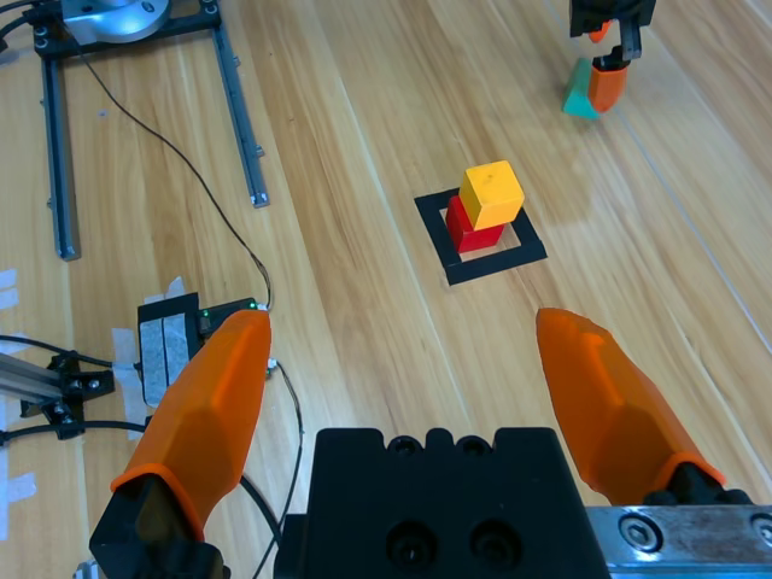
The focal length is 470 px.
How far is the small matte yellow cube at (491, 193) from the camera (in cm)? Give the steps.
Physical size ≈ 5.3 cm
Endpoints: (482, 165), (501, 224)
Size in the image = √((501 − 482)² + (224 − 165)²) = 62 px
Depth = focal length × physical size / size in the image = 470 × 5.3 / 62 = 40.2 cm
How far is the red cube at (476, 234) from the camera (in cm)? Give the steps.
Physical size ≈ 5.5 cm
Endpoints: (445, 216), (493, 245)
Size in the image = √((493 − 445)² + (245 − 216)²) = 56 px
Depth = focal length × physical size / size in the image = 470 × 5.5 / 56 = 46.2 cm
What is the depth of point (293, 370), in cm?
41.7
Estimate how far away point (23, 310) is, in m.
0.435
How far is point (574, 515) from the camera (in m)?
0.068
